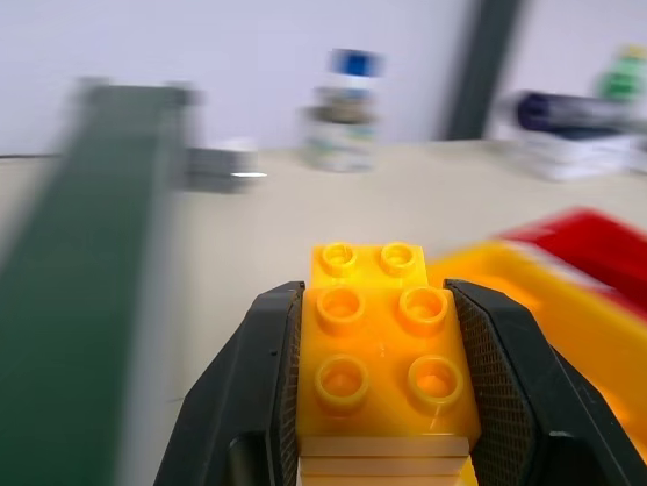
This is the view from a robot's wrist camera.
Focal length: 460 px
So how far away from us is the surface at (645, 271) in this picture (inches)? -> 12.7
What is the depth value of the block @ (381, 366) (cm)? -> 8.2
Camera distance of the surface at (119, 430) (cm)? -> 14.2
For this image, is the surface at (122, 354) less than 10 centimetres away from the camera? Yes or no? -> No.
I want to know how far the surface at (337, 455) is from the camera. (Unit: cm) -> 8.0
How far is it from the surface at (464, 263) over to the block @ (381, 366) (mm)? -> 215
